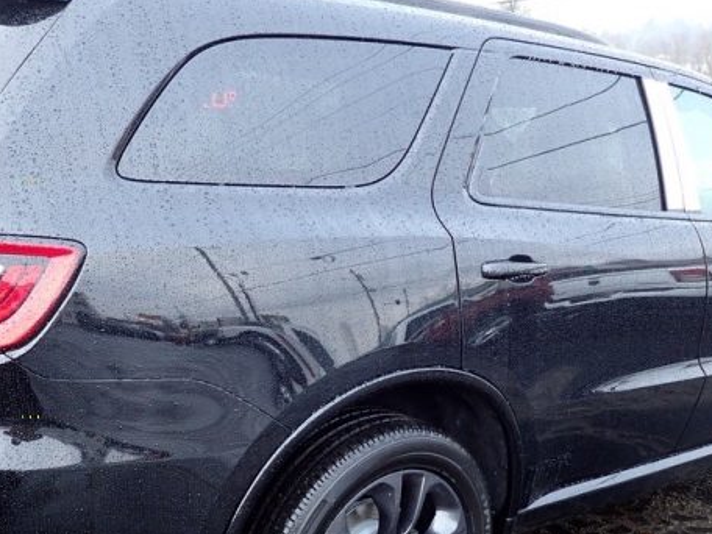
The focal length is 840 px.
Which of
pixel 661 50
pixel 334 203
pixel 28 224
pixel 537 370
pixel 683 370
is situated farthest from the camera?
pixel 661 50

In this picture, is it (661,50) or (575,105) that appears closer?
(575,105)

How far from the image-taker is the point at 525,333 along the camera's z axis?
7.89 ft

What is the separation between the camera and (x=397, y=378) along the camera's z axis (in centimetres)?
214

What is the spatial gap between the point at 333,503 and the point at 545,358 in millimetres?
817

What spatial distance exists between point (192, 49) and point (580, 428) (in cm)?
164

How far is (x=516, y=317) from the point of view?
238 centimetres

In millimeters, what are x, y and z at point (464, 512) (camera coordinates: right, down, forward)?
(313, 710, 2390)

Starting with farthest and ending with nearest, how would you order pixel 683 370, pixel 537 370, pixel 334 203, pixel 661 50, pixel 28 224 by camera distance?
pixel 661 50, pixel 683 370, pixel 537 370, pixel 334 203, pixel 28 224

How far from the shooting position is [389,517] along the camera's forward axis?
87.9 inches

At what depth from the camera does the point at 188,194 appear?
1.85 meters

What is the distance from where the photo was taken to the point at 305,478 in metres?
2.04

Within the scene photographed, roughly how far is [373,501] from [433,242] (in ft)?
2.32

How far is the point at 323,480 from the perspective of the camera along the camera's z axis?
203 centimetres

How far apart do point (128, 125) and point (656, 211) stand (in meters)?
1.86

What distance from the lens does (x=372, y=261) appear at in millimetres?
2076

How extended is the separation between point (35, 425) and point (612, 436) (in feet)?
6.20

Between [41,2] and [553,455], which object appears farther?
[553,455]

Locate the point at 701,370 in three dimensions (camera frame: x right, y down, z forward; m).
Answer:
(1.23, 0.37, 3.01)

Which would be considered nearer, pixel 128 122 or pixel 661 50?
pixel 128 122

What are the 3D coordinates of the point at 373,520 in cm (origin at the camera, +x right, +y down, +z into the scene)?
(5, 69, 225)

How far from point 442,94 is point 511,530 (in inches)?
53.2

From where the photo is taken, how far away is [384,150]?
224 cm
